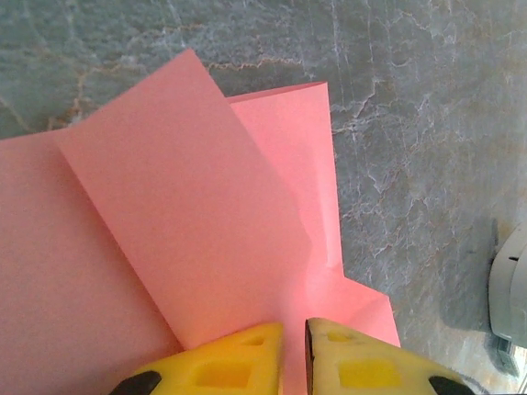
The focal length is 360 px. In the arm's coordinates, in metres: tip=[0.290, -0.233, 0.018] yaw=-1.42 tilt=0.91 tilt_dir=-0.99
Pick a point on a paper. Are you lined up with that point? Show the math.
Paper: pixel (213, 197)
Where the gripper would land if lowered vertically: (288, 337)
Error right in the image ≈ -0.021 m
Error up in the image ≈ 0.039 m
Image right, in the arm's axes = (cos(yaw), sin(yaw)) = (cos(-1.42), sin(-1.42)) = (0.150, -0.989)
Image up, in the arm's axes = (-sin(yaw), cos(yaw)) = (0.989, 0.150)
Move = error right × image right + error up × image up = -0.021 × (0.150, -0.989) + 0.039 × (0.989, 0.150) = (0.035, 0.027) m
New position = tip + move = (0.290, -0.233) + (0.035, 0.027) = (0.325, -0.206) m
Distance to move = √(0.035² + 0.027²) = 0.044 m
Lined up (within 0.02 m)? 0.044 ≥ 0.02, so no
